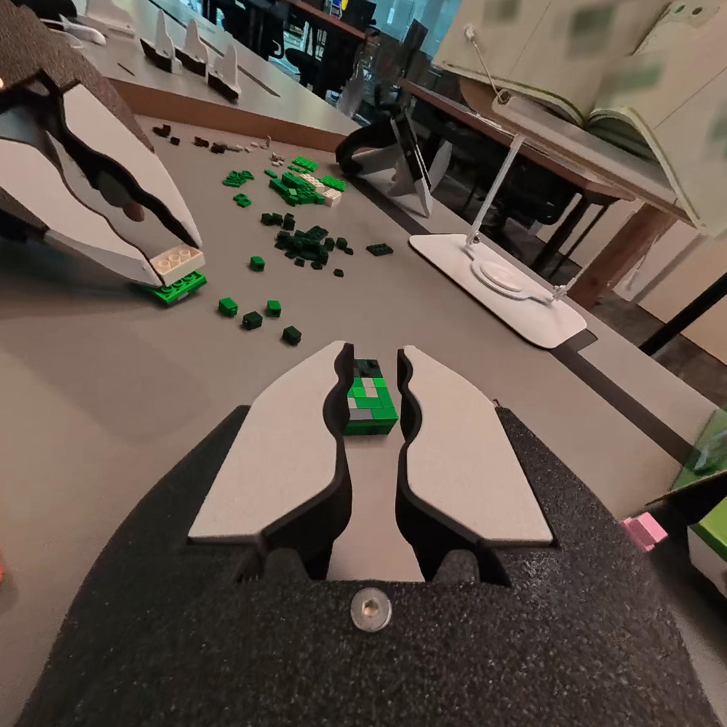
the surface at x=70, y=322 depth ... 7.7 inches
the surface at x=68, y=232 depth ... 7.2 inches
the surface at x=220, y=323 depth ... 9.1 inches
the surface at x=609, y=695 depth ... 1.6 inches
